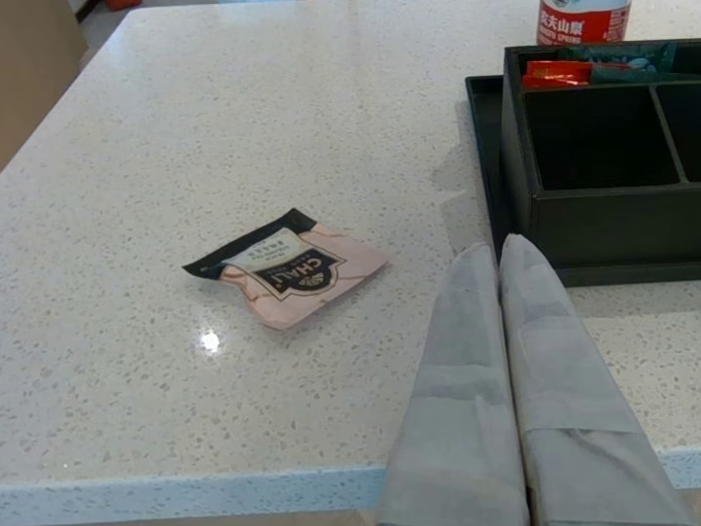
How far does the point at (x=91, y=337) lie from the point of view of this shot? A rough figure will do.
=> 38 cm
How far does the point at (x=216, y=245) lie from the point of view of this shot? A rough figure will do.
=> 43 cm
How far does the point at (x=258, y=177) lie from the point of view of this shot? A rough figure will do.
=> 48 cm
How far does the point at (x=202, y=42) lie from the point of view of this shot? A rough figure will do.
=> 68 cm
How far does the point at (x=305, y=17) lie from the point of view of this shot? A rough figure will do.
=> 71 cm
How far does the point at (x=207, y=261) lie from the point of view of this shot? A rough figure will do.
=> 40 cm
